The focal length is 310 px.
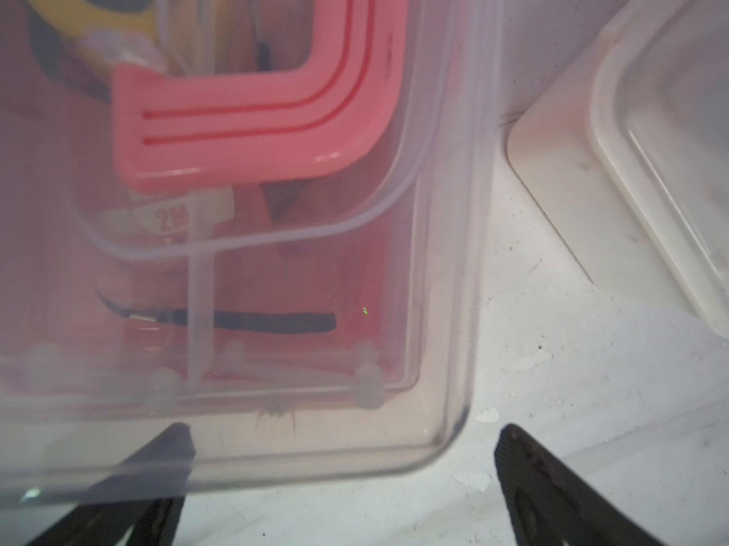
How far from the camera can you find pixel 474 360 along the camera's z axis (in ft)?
0.702

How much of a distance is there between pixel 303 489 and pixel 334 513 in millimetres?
27

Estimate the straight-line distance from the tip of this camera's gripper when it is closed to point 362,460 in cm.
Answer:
12.9

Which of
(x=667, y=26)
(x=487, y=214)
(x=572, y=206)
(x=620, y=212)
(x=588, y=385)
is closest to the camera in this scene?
(x=667, y=26)

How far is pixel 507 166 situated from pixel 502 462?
169 millimetres

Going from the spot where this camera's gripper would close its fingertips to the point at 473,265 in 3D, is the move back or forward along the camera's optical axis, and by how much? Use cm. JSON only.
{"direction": "forward", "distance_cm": 11.1}

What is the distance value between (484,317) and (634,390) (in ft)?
0.467

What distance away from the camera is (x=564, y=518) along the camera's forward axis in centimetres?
7.0

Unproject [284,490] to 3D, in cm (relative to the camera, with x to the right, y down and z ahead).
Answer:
(-5.2, 13.1, 19.5)

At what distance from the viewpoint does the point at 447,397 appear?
21.3cm

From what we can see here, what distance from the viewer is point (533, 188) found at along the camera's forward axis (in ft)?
0.652

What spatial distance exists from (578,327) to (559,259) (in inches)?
2.00

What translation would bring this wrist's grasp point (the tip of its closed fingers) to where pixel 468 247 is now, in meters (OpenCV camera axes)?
(0.072, -0.065, 0.109)

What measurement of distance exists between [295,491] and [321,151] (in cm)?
20.4

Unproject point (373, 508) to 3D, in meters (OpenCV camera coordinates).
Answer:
(0.006, 0.150, 0.210)

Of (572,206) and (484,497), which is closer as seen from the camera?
(572,206)

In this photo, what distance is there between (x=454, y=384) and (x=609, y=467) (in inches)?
5.99

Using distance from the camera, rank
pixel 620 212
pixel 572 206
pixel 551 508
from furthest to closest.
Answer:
pixel 572 206, pixel 620 212, pixel 551 508

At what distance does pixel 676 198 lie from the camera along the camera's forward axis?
13.4cm

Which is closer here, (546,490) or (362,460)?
(546,490)

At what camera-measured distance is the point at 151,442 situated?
17.8 cm

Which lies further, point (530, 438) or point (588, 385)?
point (588, 385)

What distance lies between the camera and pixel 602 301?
9.13 inches

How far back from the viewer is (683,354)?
25.4cm

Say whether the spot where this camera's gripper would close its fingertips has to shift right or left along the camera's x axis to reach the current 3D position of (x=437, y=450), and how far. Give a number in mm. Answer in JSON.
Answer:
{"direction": "right", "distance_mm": 54}

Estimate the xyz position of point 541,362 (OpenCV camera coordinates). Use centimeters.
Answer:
(12.6, 6.0, 22.6)

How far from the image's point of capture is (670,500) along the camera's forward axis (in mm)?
268
